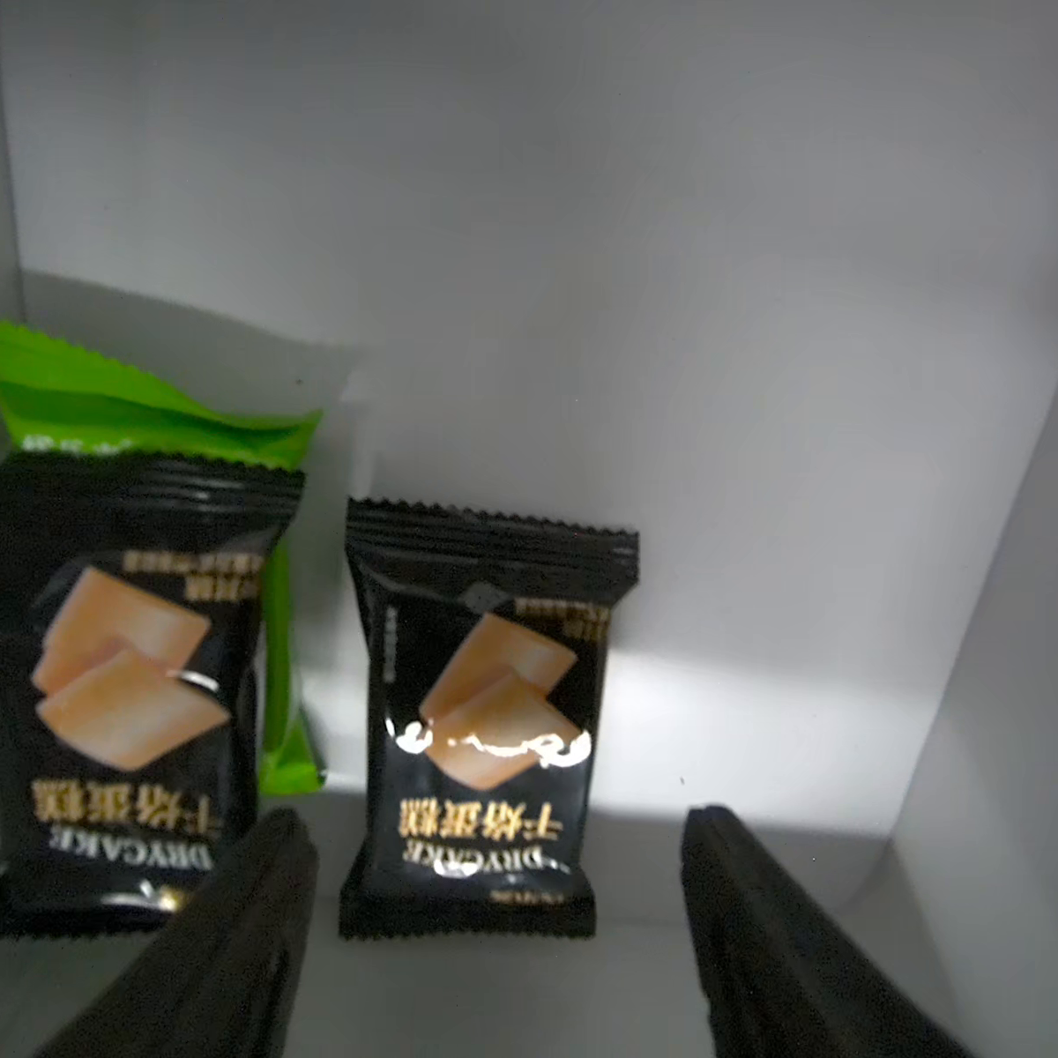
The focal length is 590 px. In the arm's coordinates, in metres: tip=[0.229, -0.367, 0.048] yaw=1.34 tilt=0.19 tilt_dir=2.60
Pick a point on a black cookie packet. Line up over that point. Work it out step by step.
Black cookie packet: at (481, 724)
Where the gripper would land: (471, 774)
Error right in the image ≈ 0.002 m
Error up in the image ≈ 0.011 m
Image right, in the arm's axes = (cos(yaw), sin(yaw)) = (cos(1.34), sin(1.34)) = (0.229, 0.973)
Image up, in the arm's axes = (-sin(yaw), cos(yaw)) = (-0.973, 0.229)
Move = error right × image right + error up × image up = 0.002 × (0.229, 0.973) + 0.011 × (-0.973, 0.229) = (-0.010, 0.004) m
Target = tip + move = (0.229, -0.367) + (-0.010, 0.004) = (0.219, -0.363) m
Length of the move = √((-0.010)² + 0.004²) = 0.011 m
Already lined up (within 0.02 m)? 0.011 < 0.02, so yes
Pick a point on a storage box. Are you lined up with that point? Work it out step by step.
Storage box: at (769, 458)
Where the gripper would land: (471, 774)
Error right in the image ≈ 0.056 m
Error up in the image ≈ 0.054 m
Image right, in the arm's axes = (cos(yaw), sin(yaw)) = (cos(1.34), sin(1.34)) = (0.229, 0.973)
Image up, in the arm's axes = (-sin(yaw), cos(yaw)) = (-0.973, 0.229)
Move = error right × image right + error up × image up = 0.056 × (0.229, 0.973) + 0.054 × (-0.973, 0.229) = (-0.040, 0.067) m
Target = tip + move = (0.229, -0.367) + (-0.040, 0.067) = (0.189, -0.300) m
Length of the move = √((-0.040)² + 0.067²) = 0.078 m
Lined up (within 0.02 m)? 0.078 ≥ 0.02, so no
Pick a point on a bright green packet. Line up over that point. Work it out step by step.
Bright green packet: at (138, 403)
Where the gripper would land: (471, 774)
Error right in the image ≈ -0.053 m
Error up in the image ≈ 0.066 m
Image right, in the arm's axes = (cos(yaw), sin(yaw)) = (cos(1.34), sin(1.34)) = (0.229, 0.973)
Image up, in the arm's axes = (-sin(yaw), cos(yaw)) = (-0.973, 0.229)
Move = error right × image right + error up × image up = -0.053 × (0.229, 0.973) + 0.066 × (-0.973, 0.229) = (-0.076, -0.036) m
Target = tip + move = (0.229, -0.367) + (-0.076, -0.036) = (0.153, -0.403) m
Length of the move = √((-0.076)² + (-0.036)²) = 0.084 m
Already lined up (within 0.02 m)? 0.084 ≥ 0.02, so no
